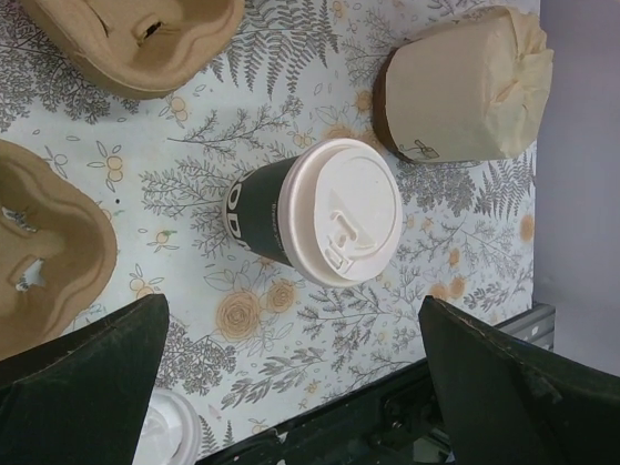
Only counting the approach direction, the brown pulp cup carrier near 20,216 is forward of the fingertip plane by 9.6 centimetres.
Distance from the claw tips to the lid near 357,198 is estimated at 12.4 centimetres.
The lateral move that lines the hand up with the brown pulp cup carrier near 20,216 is 16.2 centimetres to the left.
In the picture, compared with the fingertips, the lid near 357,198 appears higher.
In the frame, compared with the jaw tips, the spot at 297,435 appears lower.
